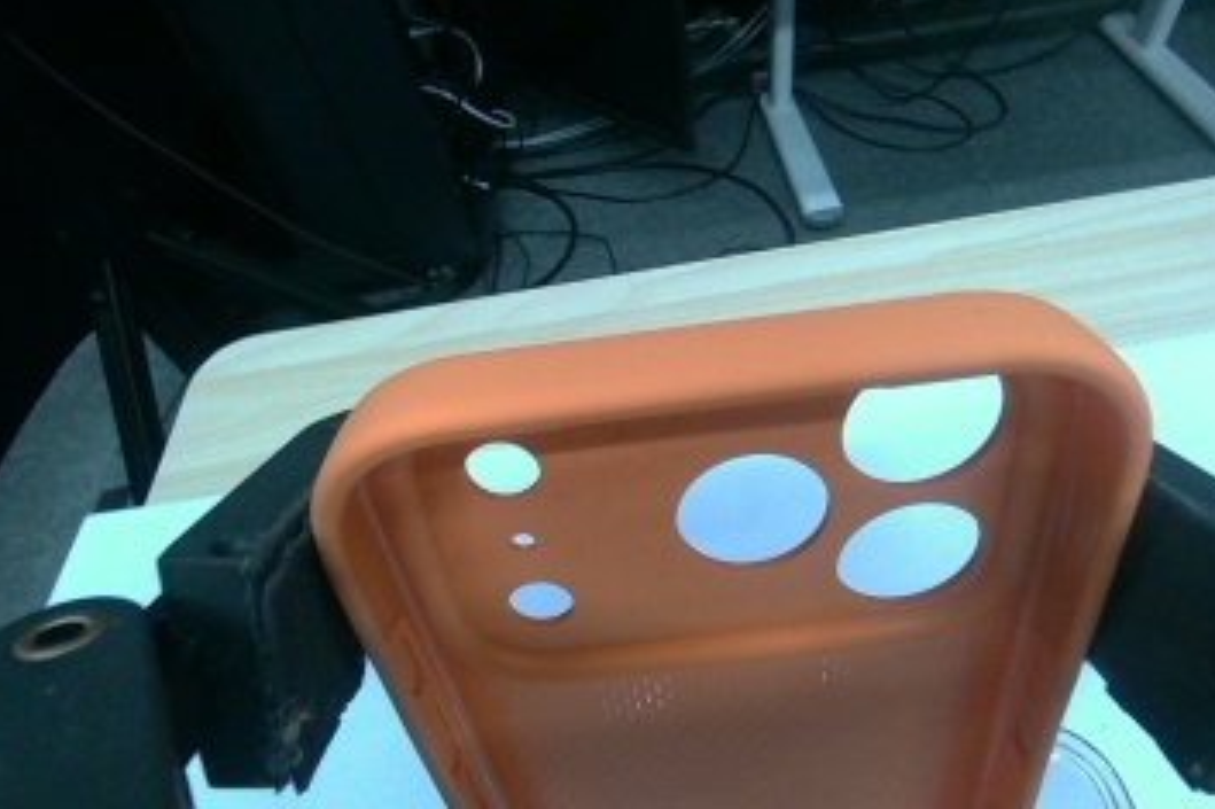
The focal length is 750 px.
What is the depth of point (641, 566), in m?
0.082
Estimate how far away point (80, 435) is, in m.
1.204
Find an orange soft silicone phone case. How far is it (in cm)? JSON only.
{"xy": [696, 614], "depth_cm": 8.7}
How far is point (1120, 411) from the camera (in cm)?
6.5
